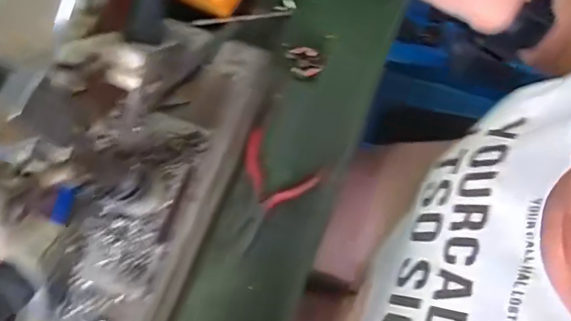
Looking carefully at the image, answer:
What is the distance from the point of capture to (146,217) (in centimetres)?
35.5

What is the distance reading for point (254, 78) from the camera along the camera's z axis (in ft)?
1.346

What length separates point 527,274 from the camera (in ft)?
0.921

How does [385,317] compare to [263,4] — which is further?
[263,4]

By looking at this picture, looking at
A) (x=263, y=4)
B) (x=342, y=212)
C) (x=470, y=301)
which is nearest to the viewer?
(x=470, y=301)

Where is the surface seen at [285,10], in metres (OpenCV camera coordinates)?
(0.000, -0.137, 0.482)

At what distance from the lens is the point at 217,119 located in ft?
1.354

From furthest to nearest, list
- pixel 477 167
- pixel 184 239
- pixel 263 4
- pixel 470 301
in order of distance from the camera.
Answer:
pixel 263 4
pixel 184 239
pixel 477 167
pixel 470 301

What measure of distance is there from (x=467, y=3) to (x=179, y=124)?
24.3cm

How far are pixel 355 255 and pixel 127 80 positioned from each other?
37.8 cm

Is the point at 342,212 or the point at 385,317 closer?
the point at 385,317

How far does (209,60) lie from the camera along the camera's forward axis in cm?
42.3

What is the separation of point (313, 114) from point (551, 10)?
20.9 cm

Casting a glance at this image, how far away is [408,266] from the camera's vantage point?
1.202ft

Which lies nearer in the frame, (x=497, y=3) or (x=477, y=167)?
(x=477, y=167)

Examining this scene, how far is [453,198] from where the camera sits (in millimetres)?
355

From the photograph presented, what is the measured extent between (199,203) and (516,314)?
224 mm

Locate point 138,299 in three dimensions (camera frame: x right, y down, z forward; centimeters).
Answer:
(-10.2, 9.7, 36.7)

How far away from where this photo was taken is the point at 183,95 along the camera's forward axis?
41.1 centimetres

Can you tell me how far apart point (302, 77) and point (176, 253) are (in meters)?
0.187

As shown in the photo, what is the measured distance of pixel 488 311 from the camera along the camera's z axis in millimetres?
290

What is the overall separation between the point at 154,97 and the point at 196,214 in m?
0.096

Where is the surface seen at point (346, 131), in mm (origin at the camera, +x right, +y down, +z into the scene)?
(56, -27, 480)
